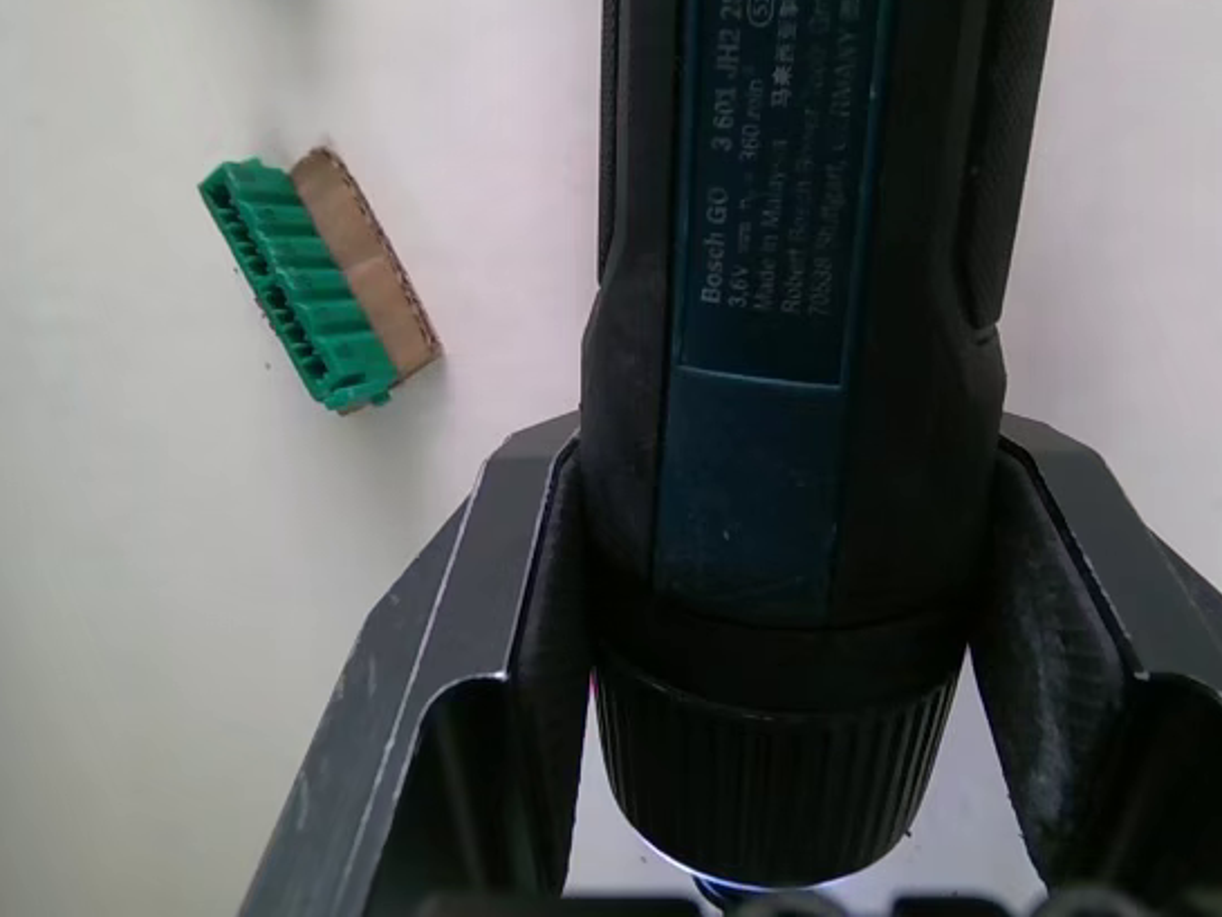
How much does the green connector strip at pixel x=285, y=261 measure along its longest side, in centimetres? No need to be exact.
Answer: Roughly 5cm.
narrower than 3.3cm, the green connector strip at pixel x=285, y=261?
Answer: Yes.
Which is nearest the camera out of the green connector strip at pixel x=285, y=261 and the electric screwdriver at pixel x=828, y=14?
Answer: The electric screwdriver.
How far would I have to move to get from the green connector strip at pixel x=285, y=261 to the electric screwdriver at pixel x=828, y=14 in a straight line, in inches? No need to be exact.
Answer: Roughly 6in.
